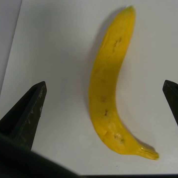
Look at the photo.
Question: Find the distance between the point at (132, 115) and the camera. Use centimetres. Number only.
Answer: 22.0

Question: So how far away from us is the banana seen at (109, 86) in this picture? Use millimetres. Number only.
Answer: 193

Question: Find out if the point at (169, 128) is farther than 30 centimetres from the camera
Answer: no

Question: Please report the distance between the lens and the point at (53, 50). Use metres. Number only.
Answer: 0.246

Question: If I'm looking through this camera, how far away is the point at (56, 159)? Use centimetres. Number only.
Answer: 23.8

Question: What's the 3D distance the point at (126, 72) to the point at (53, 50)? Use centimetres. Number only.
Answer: 11.5

